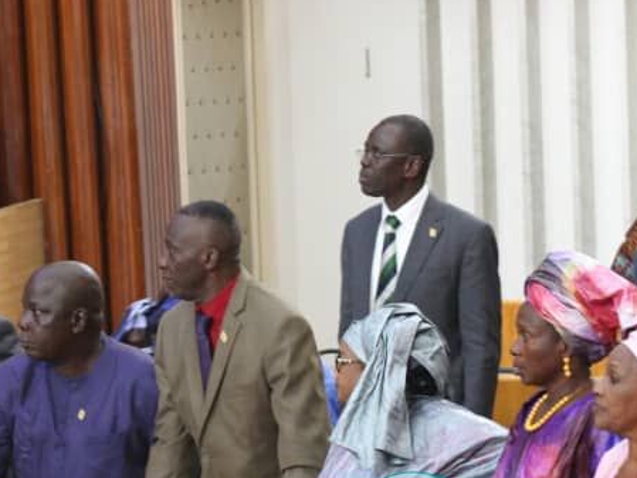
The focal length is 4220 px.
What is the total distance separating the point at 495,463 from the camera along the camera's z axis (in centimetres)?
1088

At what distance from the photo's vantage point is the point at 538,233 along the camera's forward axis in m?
22.9

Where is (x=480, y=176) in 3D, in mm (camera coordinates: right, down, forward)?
(888, -343, 23222)

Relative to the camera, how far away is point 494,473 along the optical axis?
1074 centimetres

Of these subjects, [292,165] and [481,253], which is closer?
[481,253]

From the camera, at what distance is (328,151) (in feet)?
79.2

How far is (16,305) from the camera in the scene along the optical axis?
17812mm

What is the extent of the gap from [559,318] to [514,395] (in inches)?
229

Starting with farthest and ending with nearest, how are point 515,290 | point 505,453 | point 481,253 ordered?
1. point 515,290
2. point 481,253
3. point 505,453

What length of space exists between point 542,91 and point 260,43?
213cm

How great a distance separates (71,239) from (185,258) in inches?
260

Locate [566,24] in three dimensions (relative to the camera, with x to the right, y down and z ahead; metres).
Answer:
(1.32, -1.14, 22.46)

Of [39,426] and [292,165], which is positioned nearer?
[39,426]

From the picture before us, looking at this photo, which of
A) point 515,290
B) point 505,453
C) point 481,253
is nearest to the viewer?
point 505,453

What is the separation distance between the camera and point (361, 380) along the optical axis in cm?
1100

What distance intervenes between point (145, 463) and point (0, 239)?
5.94 meters

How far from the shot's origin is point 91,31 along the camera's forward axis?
18093 mm

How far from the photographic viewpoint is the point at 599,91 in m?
22.3

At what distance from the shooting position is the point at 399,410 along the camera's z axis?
35.8 ft

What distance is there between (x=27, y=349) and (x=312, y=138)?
12.8 m

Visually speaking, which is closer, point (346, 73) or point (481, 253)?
point (481, 253)

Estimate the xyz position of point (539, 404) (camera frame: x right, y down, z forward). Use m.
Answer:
(0.55, 0.41, 10.40)

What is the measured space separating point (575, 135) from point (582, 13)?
67cm
